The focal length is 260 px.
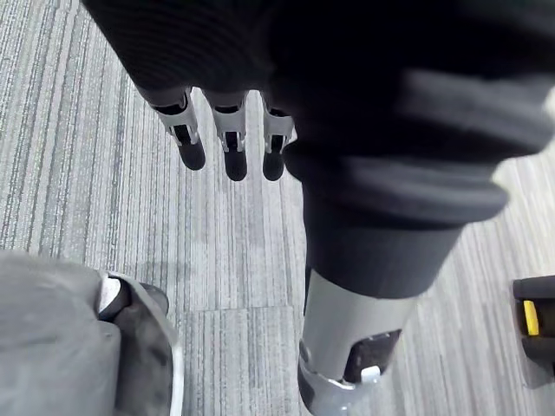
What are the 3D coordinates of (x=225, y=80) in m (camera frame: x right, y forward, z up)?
(-0.015, 0.069, 0.036)

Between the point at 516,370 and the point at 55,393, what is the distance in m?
1.194

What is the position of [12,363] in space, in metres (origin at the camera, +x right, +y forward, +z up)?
(-0.134, 0.127, -0.073)

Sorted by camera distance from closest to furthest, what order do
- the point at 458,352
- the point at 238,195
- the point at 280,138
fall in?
the point at 280,138 < the point at 238,195 < the point at 458,352

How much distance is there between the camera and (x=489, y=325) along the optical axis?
805mm

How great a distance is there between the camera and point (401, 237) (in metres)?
0.060

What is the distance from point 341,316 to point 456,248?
88.7cm

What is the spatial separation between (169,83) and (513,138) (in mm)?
85

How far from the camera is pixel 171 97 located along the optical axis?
3.70 inches

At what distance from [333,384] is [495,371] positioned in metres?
1.002

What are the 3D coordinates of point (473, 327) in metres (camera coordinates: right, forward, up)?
(0.547, 0.757, -0.319)

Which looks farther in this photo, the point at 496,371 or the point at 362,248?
the point at 496,371

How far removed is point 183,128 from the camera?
0.138 metres

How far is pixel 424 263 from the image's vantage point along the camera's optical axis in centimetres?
6.5

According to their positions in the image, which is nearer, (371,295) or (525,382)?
(371,295)

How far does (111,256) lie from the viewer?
1.217 feet

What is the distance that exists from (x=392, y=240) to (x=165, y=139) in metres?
0.469

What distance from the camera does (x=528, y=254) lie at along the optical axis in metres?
1.100

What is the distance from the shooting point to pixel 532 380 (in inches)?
35.05

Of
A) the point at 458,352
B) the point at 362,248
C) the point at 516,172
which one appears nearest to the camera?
the point at 362,248

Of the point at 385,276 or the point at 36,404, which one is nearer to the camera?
the point at 385,276

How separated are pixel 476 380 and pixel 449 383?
13.3cm

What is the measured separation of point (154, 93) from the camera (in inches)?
3.39
